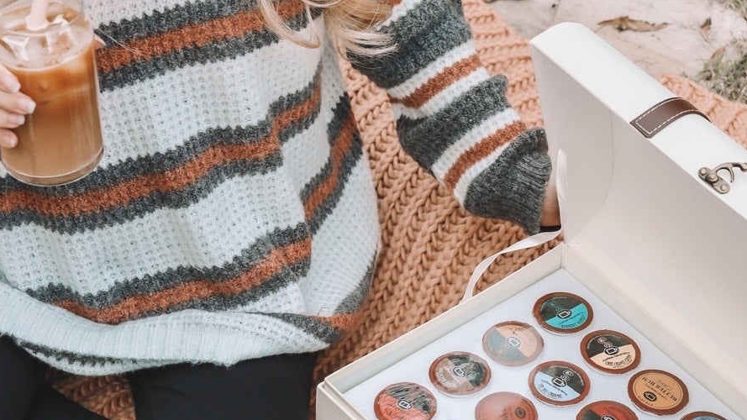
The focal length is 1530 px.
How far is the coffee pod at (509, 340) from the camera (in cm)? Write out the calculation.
Edge pixels: (481, 342), (543, 342)
Real span ≈ 6.7 cm
Span in the image = 543 - 481 = 62 px
Distance = focal length · real span / span in the image = 1530 · 6.7 / 62 = 165.3 cm
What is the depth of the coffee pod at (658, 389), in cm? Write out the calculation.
Edge pixels: (628, 392), (688, 392)
Real span ≈ 6.4 cm
Span in the image = 688 - 628 = 60 px
Distance = focal length · real span / span in the image = 1530 · 6.4 / 60 = 163.2 cm
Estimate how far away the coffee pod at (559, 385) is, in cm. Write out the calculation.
Edge pixels: (528, 383), (590, 383)
Real span ≈ 6.4 cm
Span in the image = 590 - 528 = 62 px
Distance = focal length · real span / span in the image = 1530 · 6.4 / 62 = 157.9 cm
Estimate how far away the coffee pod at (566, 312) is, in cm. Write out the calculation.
Edge pixels: (532, 312), (593, 312)
Real span ≈ 6.6 cm
Span in the image = 593 - 532 = 61 px
Distance = focal length · real span / span in the image = 1530 · 6.6 / 61 = 165.5 cm
